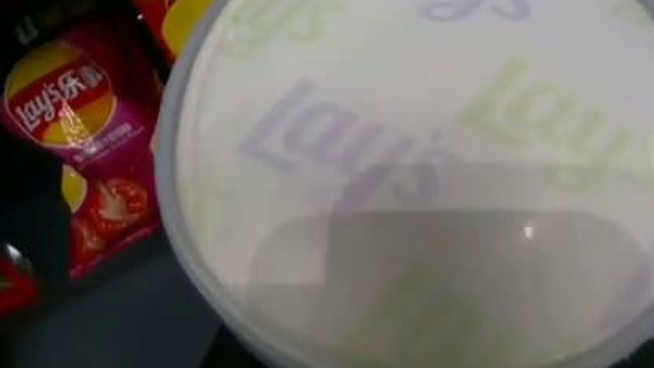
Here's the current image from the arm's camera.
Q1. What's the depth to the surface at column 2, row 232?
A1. It's roughly 488 mm from the lens.

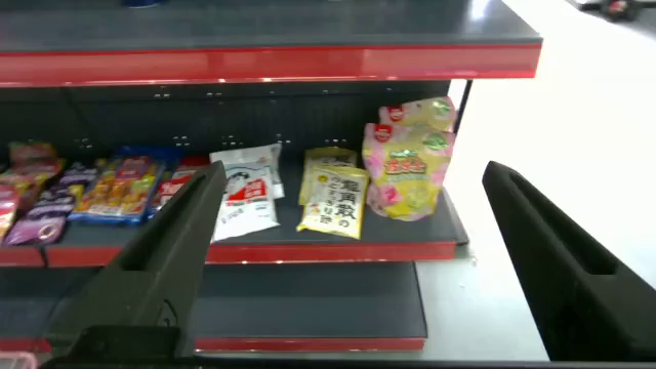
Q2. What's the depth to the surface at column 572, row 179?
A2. It's roughly 1534 mm from the lens.

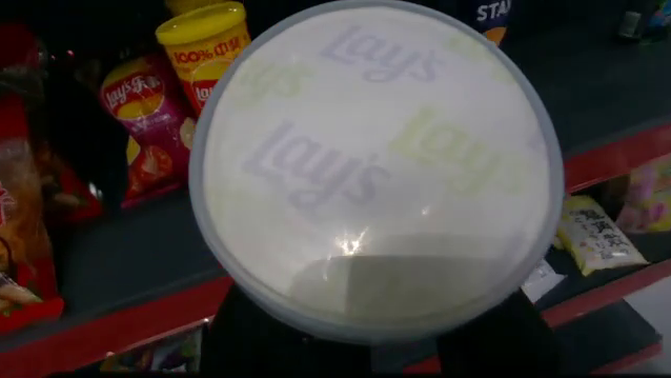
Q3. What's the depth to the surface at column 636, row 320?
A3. It's roughly 998 mm from the lens.

